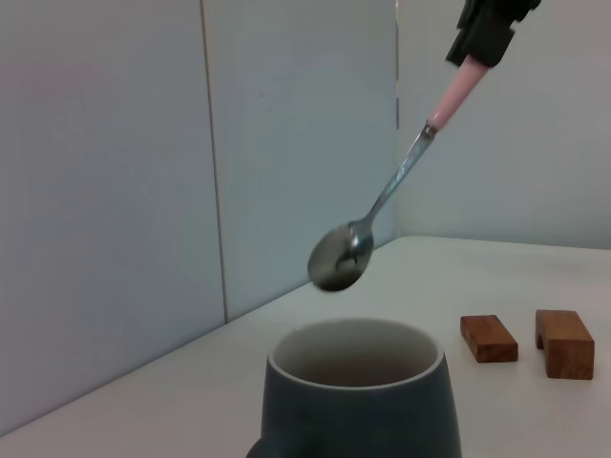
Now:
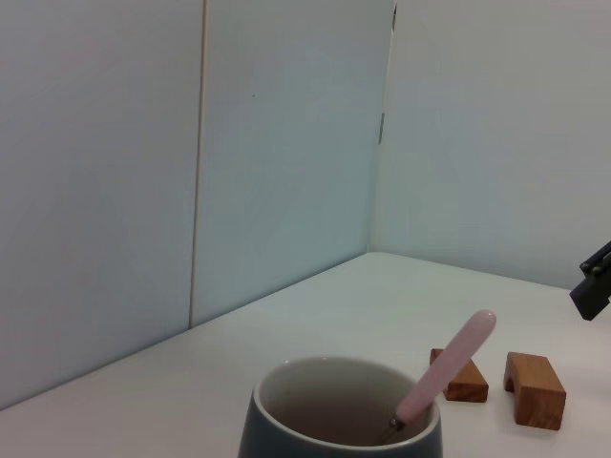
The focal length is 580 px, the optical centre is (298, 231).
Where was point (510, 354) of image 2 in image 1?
[538, 312]
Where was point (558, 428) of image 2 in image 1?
[590, 378]
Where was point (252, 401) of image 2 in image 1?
[268, 362]
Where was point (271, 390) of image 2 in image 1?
[286, 352]
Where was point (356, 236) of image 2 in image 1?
[384, 223]
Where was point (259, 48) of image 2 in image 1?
[260, 49]
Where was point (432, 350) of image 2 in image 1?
[462, 318]
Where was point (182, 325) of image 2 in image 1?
[219, 321]
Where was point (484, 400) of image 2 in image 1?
[515, 359]
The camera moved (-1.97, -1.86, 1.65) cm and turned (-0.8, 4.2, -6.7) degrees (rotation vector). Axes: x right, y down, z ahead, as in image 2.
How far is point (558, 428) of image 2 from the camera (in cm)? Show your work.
Match in image 1: (590, 378)
Lens distortion: small
With the camera's turn undone = (590, 378) rotated by (0.8, -4.2, 6.7) degrees = (520, 394)
Parallax in x = 520 - 558 = -38 px
Pixels from centre = 520 - 298 = 222 px
Depth = (focal length · move right - pixels from centre · move ahead) / parallax = (580 · (-1.97) - 222 · 1.65) / (-38) = (-1142.6 - 366.3) / (-38) = -1508.9 / (-38) = 39.7 cm
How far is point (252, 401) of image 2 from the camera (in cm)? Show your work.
Match in image 1: (268, 362)
Lens distortion: small
With the camera's turn undone = (268, 362) rotated by (0.8, -4.2, 6.7) degrees = (211, 348)
Parallax in y = 348 - 401 = -53 px
Pixels from centre = 348 - 231 = 117 px
Depth = (focal length · move down - pixels from centre · move ahead) / parallax = (580 · (-1.86) - 117 · 1.65) / (-53) = (-1078.8 - 193.05) / (-53) = -1271.85 / (-53) = 24.0 cm
